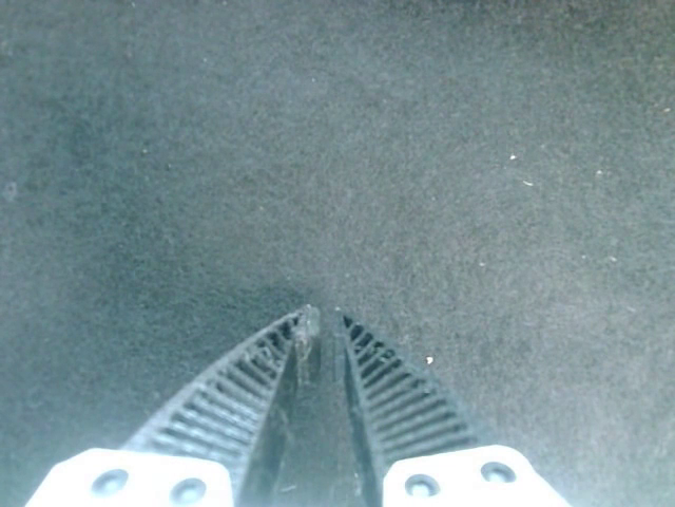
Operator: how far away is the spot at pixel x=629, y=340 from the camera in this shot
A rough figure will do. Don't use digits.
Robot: Fourteen centimetres
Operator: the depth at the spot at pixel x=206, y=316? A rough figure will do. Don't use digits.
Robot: Fifteen centimetres
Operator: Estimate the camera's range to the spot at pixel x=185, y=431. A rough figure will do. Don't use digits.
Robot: Nine centimetres
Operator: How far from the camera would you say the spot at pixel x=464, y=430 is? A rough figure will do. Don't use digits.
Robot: Nine centimetres
